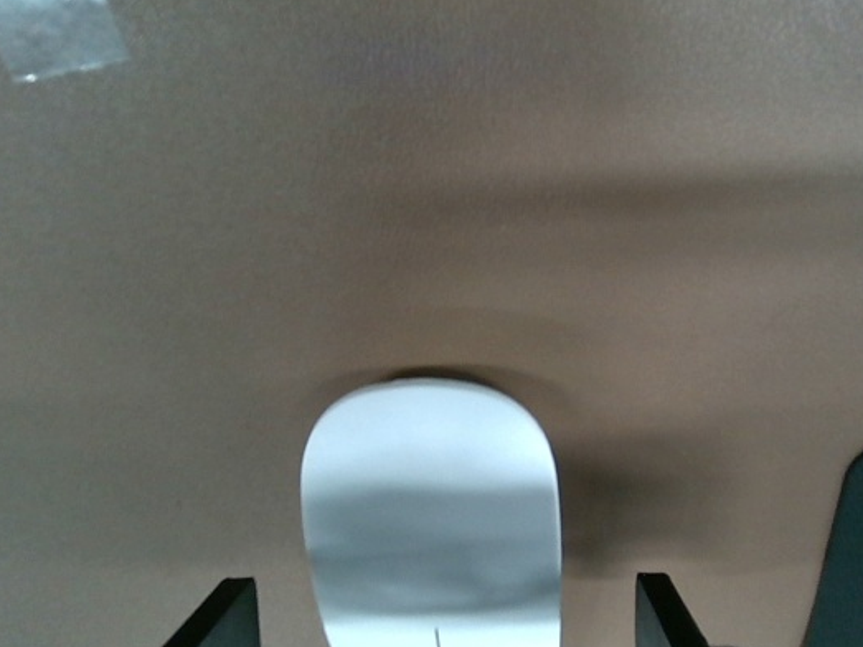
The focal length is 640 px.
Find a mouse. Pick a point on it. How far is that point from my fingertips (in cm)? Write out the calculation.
Where the fingertips would meet: pixel (450, 587), depth ~ 16.4 cm
Mouse: pixel (431, 520), depth ~ 14.8 cm
Ahead = object depth - fingertip depth = 14.8 - 16.4 = -1.6 cm
Right of the fingertips ~ -0.3 cm
Down from the fingertips ~ -2.2 cm
Straight-line distance = sqrt(ahead**2 + right**2 + down**2) = sqrt((-1.6)**2 + (-0.3)**2 + (-2.2)**2) = 2.7 cm
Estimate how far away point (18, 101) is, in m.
0.12
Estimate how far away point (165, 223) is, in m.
0.13
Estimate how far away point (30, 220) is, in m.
0.13
